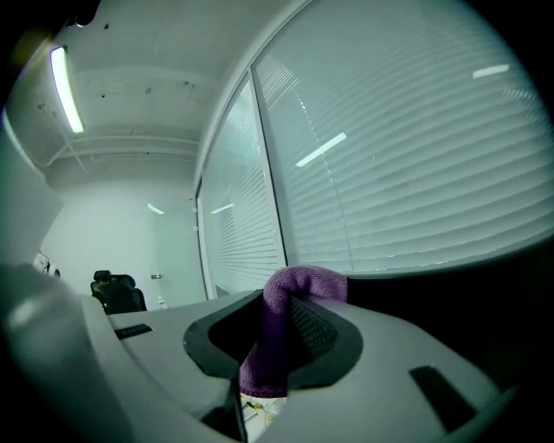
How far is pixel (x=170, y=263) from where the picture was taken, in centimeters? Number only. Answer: 176.1
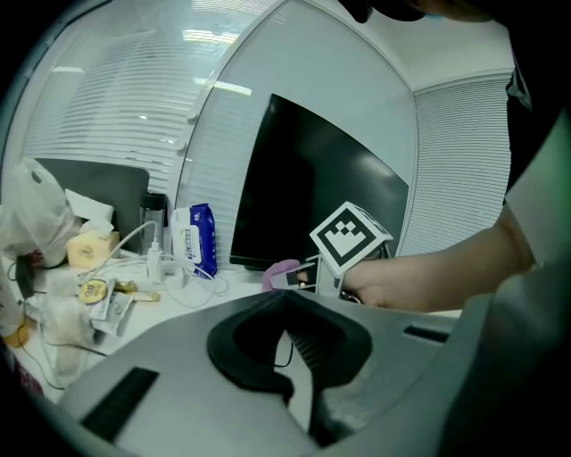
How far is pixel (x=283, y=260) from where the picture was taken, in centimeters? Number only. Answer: 29.0
